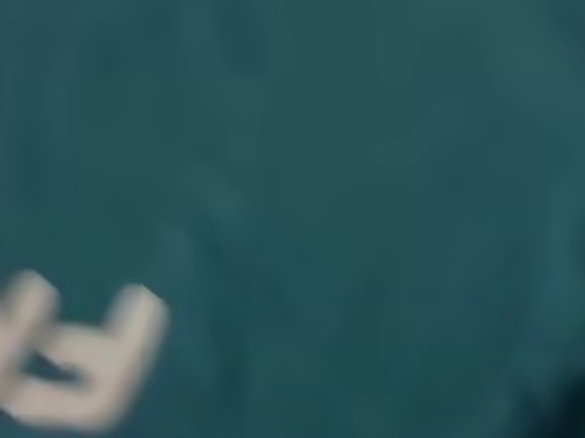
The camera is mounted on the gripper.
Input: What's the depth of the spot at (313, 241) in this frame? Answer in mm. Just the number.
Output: 354
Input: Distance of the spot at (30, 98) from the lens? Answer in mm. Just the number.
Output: 406
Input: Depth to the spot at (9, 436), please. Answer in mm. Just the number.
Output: 339
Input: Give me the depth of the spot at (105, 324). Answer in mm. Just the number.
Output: 353
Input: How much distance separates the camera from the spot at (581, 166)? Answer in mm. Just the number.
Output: 348
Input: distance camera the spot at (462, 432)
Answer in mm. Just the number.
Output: 313
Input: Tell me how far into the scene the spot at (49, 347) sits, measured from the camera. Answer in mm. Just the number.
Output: 353
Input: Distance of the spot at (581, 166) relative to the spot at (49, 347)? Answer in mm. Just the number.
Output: 152
